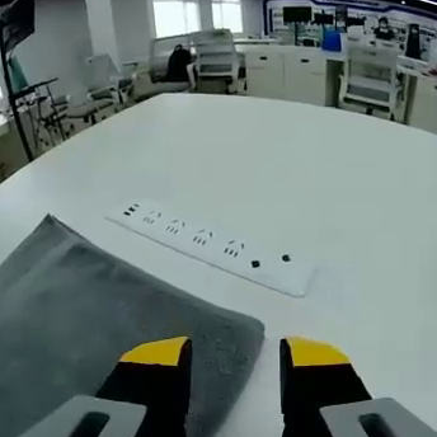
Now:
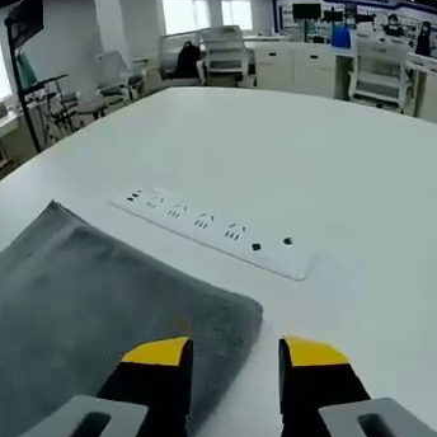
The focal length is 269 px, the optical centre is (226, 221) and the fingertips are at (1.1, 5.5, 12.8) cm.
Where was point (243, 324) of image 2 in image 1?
[247, 343]
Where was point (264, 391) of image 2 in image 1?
[267, 405]
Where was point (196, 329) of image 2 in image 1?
[201, 349]
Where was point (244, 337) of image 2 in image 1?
[248, 355]
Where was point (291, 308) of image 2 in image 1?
[292, 322]
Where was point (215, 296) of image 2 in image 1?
[218, 316]
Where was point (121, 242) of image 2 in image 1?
[120, 259]
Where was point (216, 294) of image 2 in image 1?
[220, 313]
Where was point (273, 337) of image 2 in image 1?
[275, 353]
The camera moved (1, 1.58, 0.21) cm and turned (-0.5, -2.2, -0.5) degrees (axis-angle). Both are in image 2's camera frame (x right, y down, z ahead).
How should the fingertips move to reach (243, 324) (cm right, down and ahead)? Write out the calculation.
Same point in image 1: (247, 343)
Lens distortion: too large to triangulate
Depth by eye ≈ 20.5 cm
Right of the camera ≈ 1.4 cm
Down from the camera ≈ 8.3 cm
From the fingertips = (right, down, depth) - fingertips = (1.4, 8.3, 20.5) - (1.1, 5.5, 12.8) = (0.3, 2.8, 7.7) cm
Between the fingers? no
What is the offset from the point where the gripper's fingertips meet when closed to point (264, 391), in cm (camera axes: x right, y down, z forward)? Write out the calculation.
Same point in image 1: (267, 405)
Lens distortion: too large to triangulate
Depth by eye ≈ 16.5 cm
Right of the camera ≈ 2.8 cm
Down from the camera ≈ 12.4 cm
From the fingertips = (right, down, depth) - fingertips = (2.8, 12.4, 16.5) - (1.1, 5.5, 12.8) = (1.7, 6.9, 3.7) cm
Between the fingers? no
